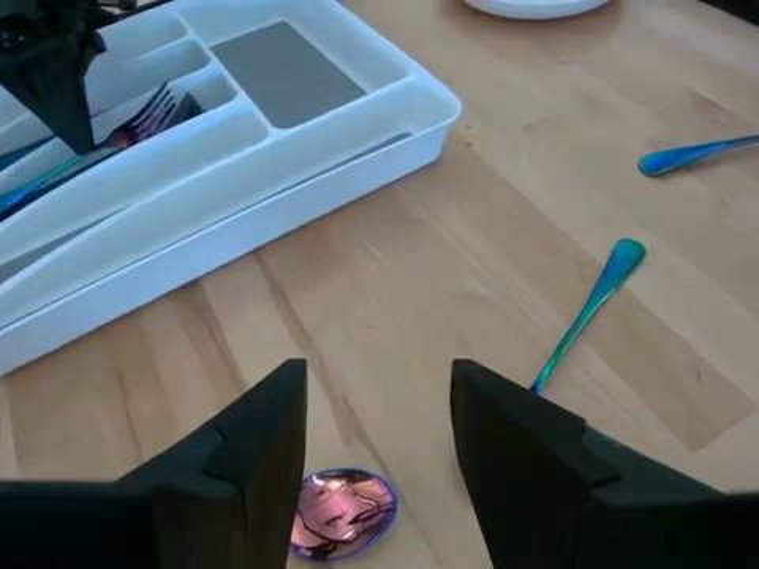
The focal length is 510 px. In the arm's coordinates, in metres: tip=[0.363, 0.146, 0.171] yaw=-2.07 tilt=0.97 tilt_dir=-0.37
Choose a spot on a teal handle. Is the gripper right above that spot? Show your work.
Teal handle: pixel (630, 250)
Going straight down, the gripper lands at: (419, 523)
Gap right in the image: about 0.148 m
Gap up in the image: about 0.159 m
Image right, in the arm's axes = (cos(yaw), sin(yaw)) = (cos(-2.07), sin(-2.07)) = (-0.479, -0.878)
Image up, in the arm's axes = (-sin(yaw), cos(yaw)) = (0.878, -0.479)
Move = gap right * image right + gap up * image up = 0.148 * (-0.479, -0.878) + 0.159 * (0.878, -0.479) = (0.069, -0.206) m
New position = tip + move = (0.363, 0.146) + (0.069, -0.206) = (0.432, -0.060) m
Distance to move = sqrt(0.069^2 + (-0.206)^2) = 0.217 m
Lined up (within 0.02 m)? 0.217 >= 0.02, so no
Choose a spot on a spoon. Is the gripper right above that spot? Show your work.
Spoon: pixel (664, 160)
Going straight down, the gripper lands at: (419, 523)
Gap right in the image: about 0.197 m
Gap up in the image: about 0.237 m
Image right, in the arm's axes = (cos(yaw), sin(yaw)) = (cos(-2.07), sin(-2.07)) = (-0.479, -0.878)
Image up, in the arm's axes = (-sin(yaw), cos(yaw)) = (0.878, -0.479)
Move = gap right * image right + gap up * image up = 0.197 * (-0.479, -0.878) + 0.237 * (0.878, -0.479) = (0.114, -0.286) m
New position = tip + move = (0.363, 0.146) + (0.114, -0.286) = (0.477, -0.140) m
Distance to move = sqrt(0.114^2 + (-0.286)^2) = 0.308 m
Lined up (within 0.02 m)? 0.308 >= 0.02, so no
